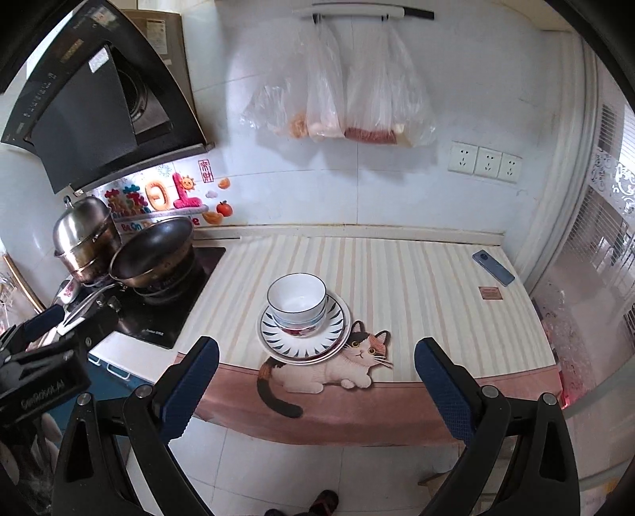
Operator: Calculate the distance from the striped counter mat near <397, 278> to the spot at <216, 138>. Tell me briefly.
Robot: Straight line: 67.0 cm.
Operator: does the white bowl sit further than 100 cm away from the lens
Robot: no
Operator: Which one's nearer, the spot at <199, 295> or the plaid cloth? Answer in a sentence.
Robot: There isn't a plaid cloth in this view.
